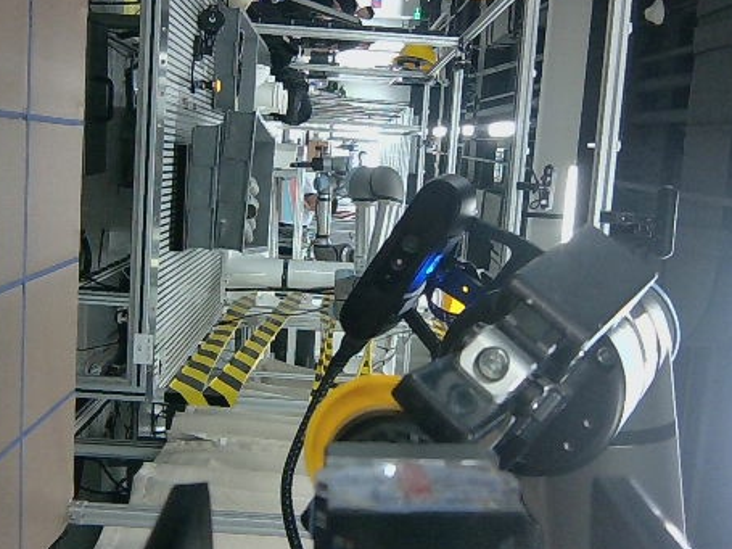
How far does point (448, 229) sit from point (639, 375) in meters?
0.096

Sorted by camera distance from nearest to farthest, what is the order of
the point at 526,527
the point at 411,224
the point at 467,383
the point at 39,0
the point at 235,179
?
the point at 526,527 < the point at 467,383 < the point at 411,224 < the point at 39,0 < the point at 235,179

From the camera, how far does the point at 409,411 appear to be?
19.9 cm

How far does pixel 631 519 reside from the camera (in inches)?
5.28

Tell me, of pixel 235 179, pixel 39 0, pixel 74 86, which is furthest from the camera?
pixel 235 179

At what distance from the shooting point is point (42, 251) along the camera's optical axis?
115.6cm

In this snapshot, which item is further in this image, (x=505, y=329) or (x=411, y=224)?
(x=411, y=224)

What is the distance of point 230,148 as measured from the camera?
82.52 inches

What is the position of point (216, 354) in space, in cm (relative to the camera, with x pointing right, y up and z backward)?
(-46.8, -25.1, -232.9)

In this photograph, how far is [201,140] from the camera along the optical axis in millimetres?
2070

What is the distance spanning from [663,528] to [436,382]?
3.20 inches

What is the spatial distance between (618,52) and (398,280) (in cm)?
114.4

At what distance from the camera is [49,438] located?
1267 mm

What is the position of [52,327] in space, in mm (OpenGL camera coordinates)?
(-522, -88, -1230)

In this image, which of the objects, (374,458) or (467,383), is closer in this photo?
(374,458)

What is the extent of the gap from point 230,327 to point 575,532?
2213 mm

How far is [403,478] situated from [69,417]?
4.344ft

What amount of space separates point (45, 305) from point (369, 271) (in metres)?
0.993

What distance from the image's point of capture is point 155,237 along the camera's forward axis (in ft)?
5.911

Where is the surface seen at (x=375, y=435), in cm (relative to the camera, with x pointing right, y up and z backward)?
(0.3, -5.7, -26.8)

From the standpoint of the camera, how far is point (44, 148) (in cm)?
112.1

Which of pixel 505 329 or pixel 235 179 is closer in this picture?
pixel 505 329

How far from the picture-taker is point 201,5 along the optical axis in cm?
205.6
